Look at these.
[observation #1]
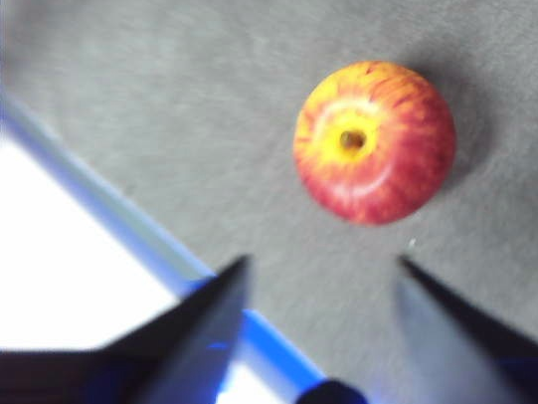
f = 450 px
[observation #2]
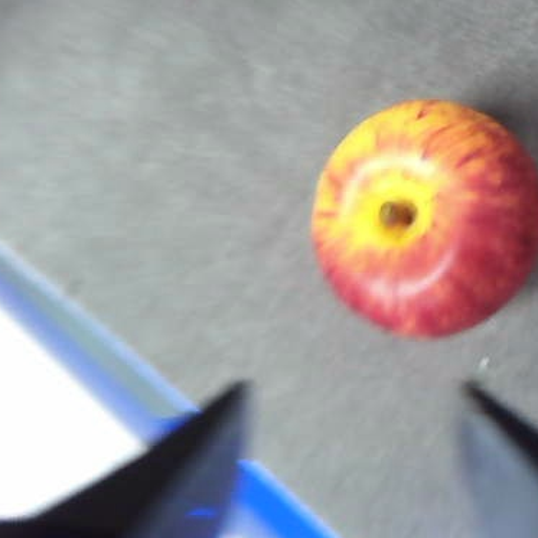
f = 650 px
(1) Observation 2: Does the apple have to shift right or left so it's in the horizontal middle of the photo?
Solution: left
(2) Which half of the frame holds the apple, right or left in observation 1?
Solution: right
